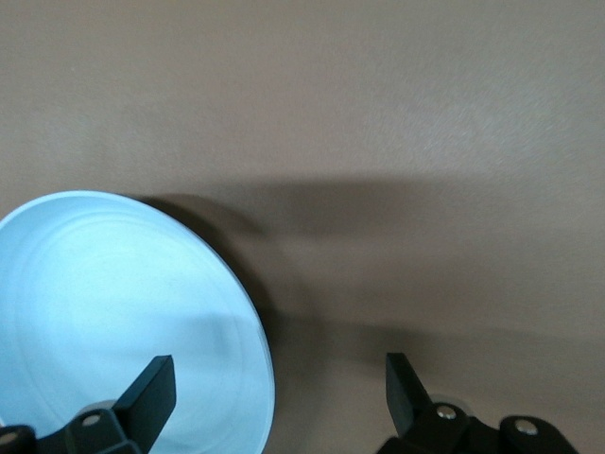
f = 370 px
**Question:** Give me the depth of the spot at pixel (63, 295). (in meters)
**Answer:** Looks like 0.230 m.

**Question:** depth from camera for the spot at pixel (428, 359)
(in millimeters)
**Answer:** I'd estimate 184 mm.

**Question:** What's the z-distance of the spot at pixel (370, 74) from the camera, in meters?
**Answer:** About 0.171 m from the camera.

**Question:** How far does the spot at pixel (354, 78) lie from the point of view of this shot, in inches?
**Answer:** Roughly 6.8 in from the viewpoint.

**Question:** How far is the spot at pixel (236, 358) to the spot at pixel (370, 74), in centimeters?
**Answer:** Looks like 16.5 cm.

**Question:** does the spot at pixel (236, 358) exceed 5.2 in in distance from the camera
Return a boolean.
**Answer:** true

